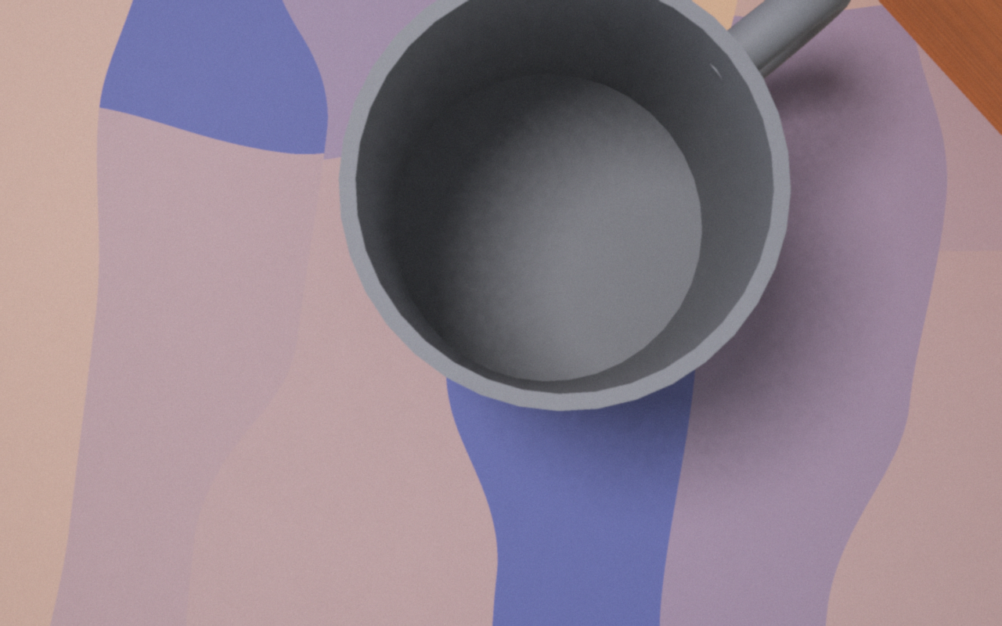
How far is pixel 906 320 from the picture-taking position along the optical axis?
280 millimetres

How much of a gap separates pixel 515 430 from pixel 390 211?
0.061 m

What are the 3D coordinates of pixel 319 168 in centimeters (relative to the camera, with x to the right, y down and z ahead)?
(-4.5, -3.5, 28.1)

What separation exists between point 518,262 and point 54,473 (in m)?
0.124

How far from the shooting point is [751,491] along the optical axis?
27.9cm

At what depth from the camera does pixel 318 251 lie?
11.04 inches

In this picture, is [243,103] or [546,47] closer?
[546,47]

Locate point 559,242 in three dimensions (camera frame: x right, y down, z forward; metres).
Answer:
(0.014, -0.017, 0.276)

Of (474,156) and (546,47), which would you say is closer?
(546,47)

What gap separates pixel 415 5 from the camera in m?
0.282

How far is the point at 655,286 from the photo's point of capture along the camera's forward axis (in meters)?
0.276

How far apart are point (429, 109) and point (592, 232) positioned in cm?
5.0

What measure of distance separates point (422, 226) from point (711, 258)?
70 mm

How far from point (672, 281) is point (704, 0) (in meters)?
0.070

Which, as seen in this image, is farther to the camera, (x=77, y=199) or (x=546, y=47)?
(x=77, y=199)

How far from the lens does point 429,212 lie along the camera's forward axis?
277 millimetres

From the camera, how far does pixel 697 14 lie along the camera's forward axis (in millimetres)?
204

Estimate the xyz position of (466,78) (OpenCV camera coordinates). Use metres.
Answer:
(-0.008, -0.053, 0.259)

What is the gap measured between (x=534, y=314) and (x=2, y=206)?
133 millimetres

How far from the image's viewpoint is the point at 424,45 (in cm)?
21.2

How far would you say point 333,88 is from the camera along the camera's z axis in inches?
11.08
